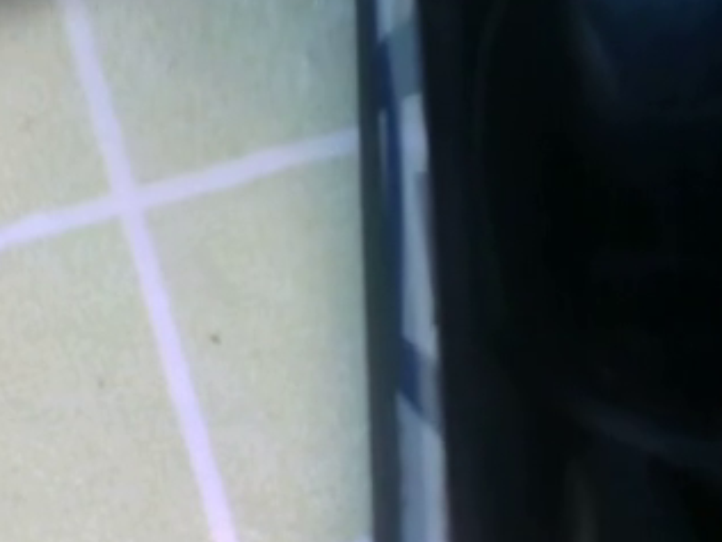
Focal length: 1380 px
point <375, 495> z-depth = 6.5 inches
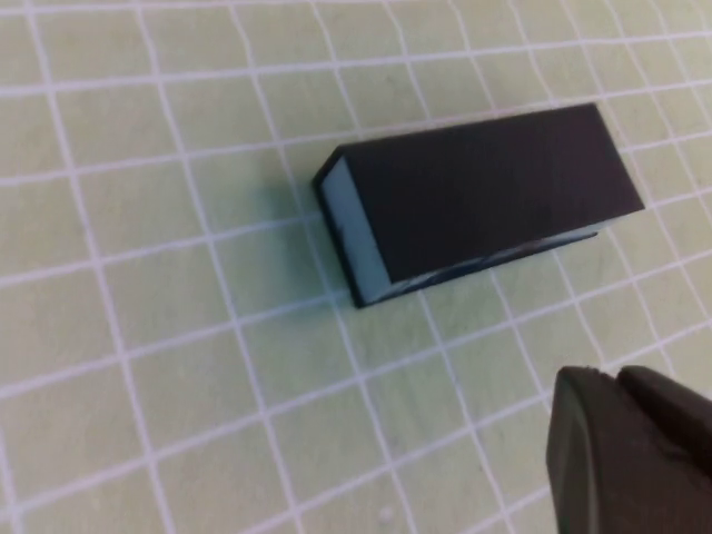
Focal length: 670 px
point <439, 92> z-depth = 15.2 inches
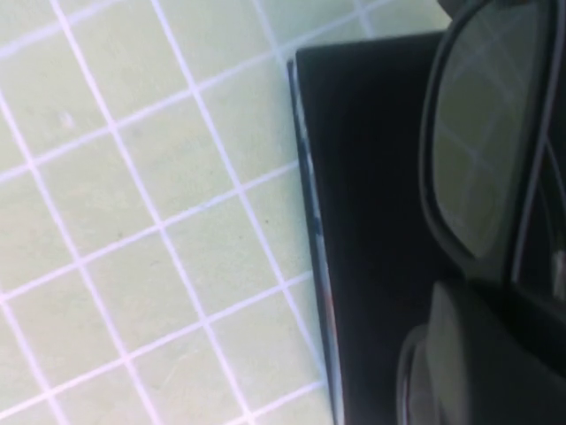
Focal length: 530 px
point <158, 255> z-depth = 9.7 inches
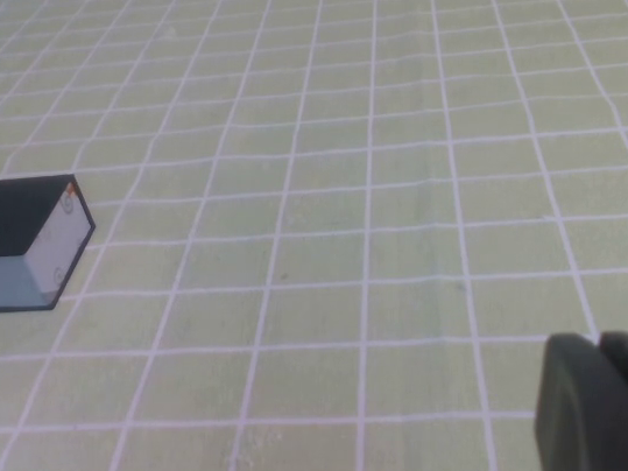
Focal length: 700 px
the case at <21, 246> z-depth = 13.8 inches
